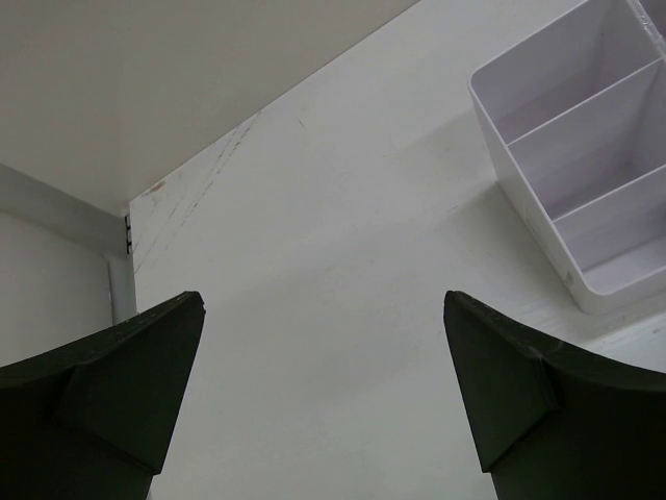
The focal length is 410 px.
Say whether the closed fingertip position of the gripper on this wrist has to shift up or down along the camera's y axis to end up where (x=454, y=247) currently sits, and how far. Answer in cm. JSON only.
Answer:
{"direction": "up", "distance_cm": 2.4}

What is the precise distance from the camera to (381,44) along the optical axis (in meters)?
0.487

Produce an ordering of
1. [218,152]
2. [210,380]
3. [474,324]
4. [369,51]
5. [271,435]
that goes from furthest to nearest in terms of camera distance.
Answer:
1. [218,152]
2. [369,51]
3. [210,380]
4. [271,435]
5. [474,324]

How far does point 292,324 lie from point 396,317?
108 millimetres

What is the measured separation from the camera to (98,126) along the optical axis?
48.9 cm

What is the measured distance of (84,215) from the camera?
64.1 cm

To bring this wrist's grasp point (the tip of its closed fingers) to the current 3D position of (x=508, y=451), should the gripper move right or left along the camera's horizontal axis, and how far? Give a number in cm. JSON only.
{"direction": "right", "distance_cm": 4.7}

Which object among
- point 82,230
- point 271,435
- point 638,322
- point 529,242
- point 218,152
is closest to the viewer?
point 638,322

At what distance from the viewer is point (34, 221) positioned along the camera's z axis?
1.926 ft

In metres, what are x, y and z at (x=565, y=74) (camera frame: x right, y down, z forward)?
(0.158, -0.125, 0.277)

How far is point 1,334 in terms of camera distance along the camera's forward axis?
46.5 centimetres

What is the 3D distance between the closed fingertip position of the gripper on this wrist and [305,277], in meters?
0.273

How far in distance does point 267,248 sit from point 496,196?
0.799 ft

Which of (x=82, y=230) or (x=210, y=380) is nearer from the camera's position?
(x=210, y=380)

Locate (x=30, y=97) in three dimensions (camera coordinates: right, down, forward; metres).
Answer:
(-0.331, -0.171, 0.436)

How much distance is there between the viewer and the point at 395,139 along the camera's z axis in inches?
16.96

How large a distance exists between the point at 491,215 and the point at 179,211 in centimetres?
39.6

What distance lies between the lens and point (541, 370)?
79 millimetres

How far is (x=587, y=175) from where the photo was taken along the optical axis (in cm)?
31.2

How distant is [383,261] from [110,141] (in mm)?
383

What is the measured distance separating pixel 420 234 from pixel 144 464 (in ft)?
1.024

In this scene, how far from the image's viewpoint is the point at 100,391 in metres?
0.088

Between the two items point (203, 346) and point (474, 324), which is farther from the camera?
point (203, 346)

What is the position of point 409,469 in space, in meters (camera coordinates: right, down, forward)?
(0.057, 0.167, 0.316)

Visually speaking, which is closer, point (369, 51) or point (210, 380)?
point (210, 380)

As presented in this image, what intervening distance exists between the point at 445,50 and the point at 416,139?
112 mm

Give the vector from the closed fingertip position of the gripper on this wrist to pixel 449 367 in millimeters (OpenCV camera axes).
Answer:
(98, 74, 180)
